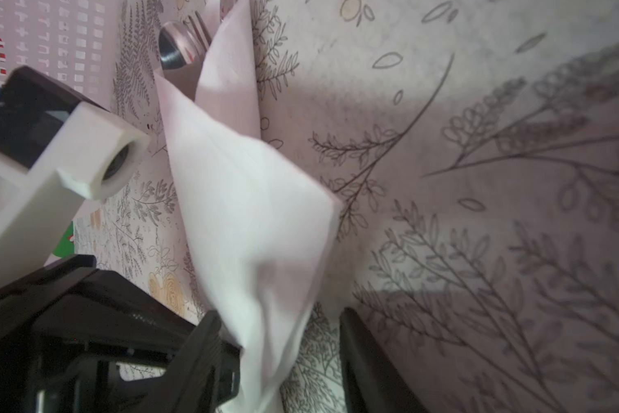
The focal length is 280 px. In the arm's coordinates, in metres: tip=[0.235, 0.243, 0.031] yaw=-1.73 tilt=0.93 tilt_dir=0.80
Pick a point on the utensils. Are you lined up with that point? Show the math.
Utensils: at (182, 43)
Where the gripper would land if lowered vertically: (302, 314)
Gap right in the image ≈ -0.064 m
Gap up in the image ≈ 0.110 m
Image right, in the arm's axes = (cos(yaw), sin(yaw)) = (cos(-1.73), sin(-1.73)) = (-0.159, -0.987)
Image up, in the arm's axes = (-sin(yaw), cos(yaw)) = (0.987, -0.159)
Move = gap right · image right + gap up · image up = -0.064 · (-0.159, -0.987) + 0.110 · (0.987, -0.159) = (0.119, 0.046) m
Goal = tip + move = (0.235, 0.243) + (0.119, 0.046) = (0.354, 0.289) m
Length of the move = √(0.119² + 0.046²) = 0.128 m
Lined up (within 0.02 m)? 0.128 ≥ 0.02, so no
